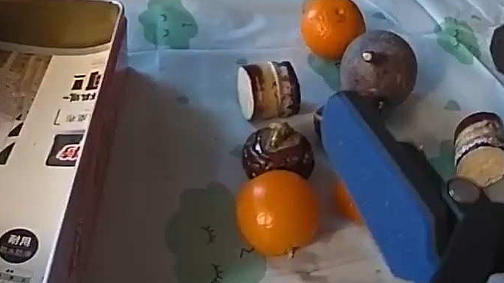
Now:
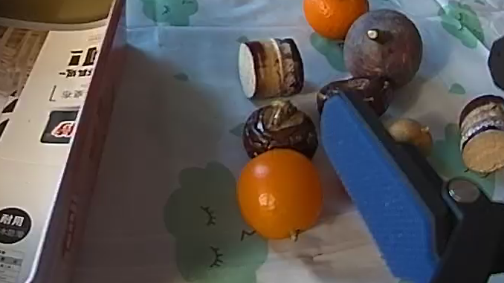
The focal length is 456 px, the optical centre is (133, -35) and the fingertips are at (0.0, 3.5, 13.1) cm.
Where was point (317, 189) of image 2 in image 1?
[314, 207]
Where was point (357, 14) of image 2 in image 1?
[354, 35]
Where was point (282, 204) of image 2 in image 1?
[279, 223]
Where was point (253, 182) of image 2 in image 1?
[251, 202]
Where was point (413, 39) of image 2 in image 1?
[408, 60]
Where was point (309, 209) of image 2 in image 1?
[306, 227]
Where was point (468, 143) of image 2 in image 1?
[462, 160]
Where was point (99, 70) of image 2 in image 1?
[102, 94]
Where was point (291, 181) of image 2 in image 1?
[288, 200]
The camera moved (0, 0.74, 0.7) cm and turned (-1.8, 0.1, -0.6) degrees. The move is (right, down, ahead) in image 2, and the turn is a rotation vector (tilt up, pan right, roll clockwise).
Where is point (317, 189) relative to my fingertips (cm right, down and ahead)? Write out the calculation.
In image 1: (314, 207)
Lens distortion: too large to triangulate
Depth ≈ 15.7 cm
Right of the camera ≈ 7.5 cm
Down from the camera ≈ 9.0 cm
Offset = (right, down, depth) − fingertips = (7.5, 9.0, 15.7) − (0.0, 3.5, 13.1) = (7.5, 5.5, 2.6) cm
Between the fingers? no
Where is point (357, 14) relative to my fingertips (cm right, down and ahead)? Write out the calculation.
In image 1: (354, 35)
Lens distortion: too large to triangulate
Depth ≈ 27.2 cm
Right of the camera ≈ 14.8 cm
Down from the camera ≈ 3.2 cm
Offset = (right, down, depth) − fingertips = (14.8, 3.2, 27.2) − (0.0, 3.5, 13.1) = (14.8, -0.3, 14.1) cm
Between the fingers? no
